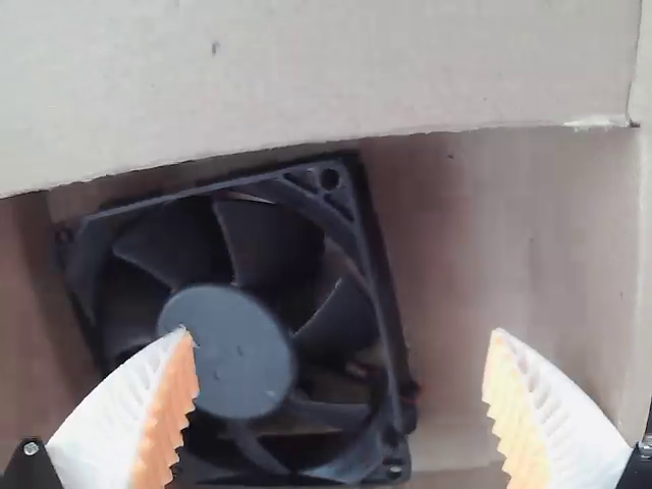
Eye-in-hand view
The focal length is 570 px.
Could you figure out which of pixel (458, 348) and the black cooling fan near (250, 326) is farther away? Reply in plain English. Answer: Pixel (458, 348) is the farther one.
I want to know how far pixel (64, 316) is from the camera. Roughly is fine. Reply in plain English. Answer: I'd say 180 millimetres.
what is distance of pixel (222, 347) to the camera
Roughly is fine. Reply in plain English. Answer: 148 millimetres or so.
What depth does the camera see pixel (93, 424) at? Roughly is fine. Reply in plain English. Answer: 97 millimetres from the camera.
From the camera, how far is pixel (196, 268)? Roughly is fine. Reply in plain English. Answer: Looks like 154 millimetres.
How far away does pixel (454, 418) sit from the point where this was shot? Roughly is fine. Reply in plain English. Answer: Pixel (454, 418) sits about 178 millimetres away.
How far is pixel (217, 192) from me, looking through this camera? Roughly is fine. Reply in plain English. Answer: I'd estimate 150 millimetres.
